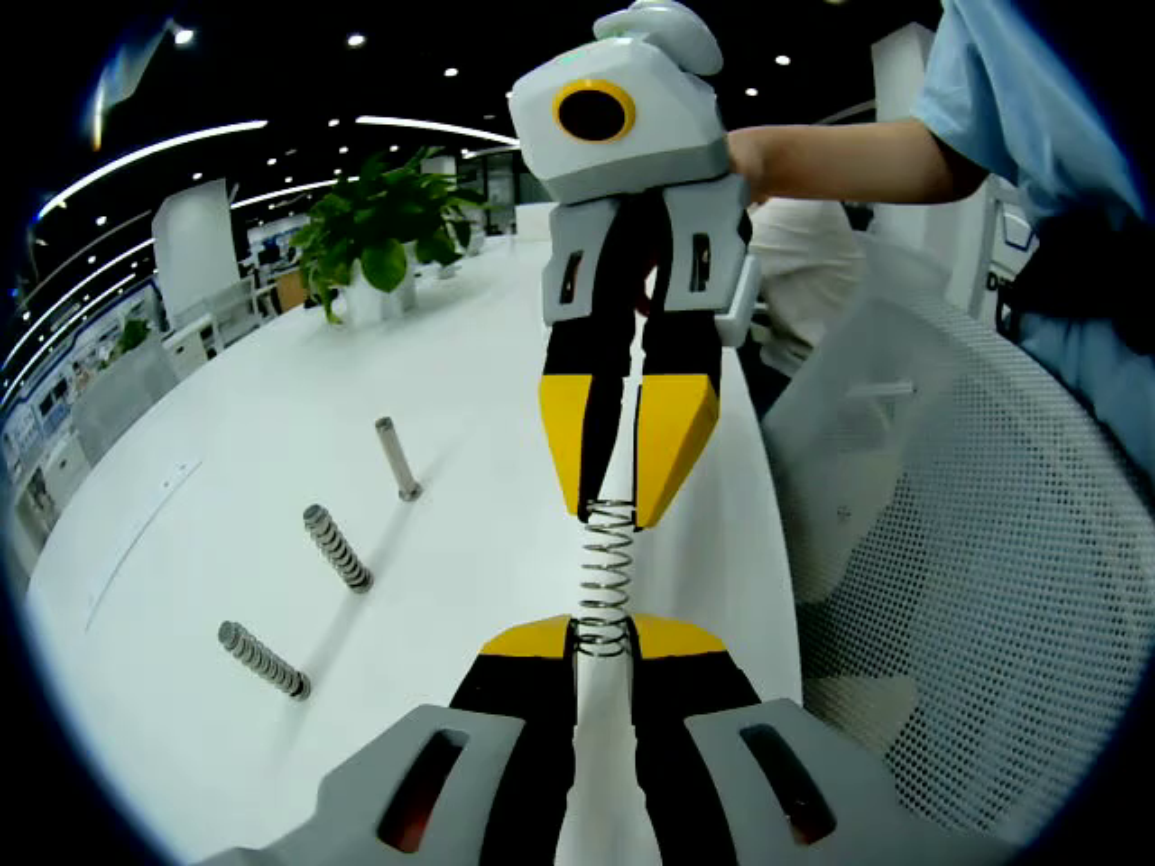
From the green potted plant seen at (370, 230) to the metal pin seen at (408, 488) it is 46 centimetres.
